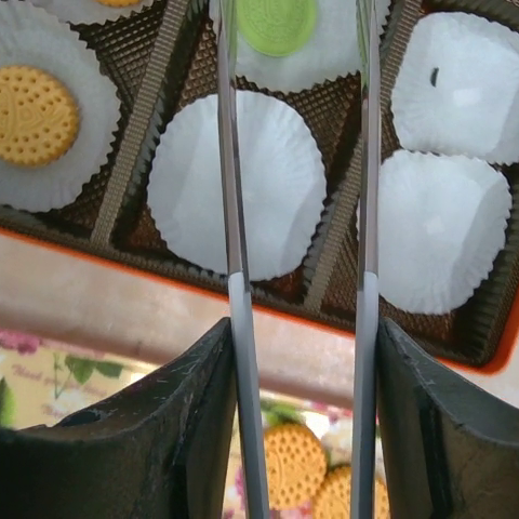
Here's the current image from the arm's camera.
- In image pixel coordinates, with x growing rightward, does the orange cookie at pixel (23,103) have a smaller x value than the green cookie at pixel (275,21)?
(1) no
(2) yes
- (2)
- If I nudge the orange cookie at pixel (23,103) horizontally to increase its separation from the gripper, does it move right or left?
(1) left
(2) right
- (1)
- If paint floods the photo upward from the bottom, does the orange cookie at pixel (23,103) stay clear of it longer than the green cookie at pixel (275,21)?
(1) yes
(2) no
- (2)
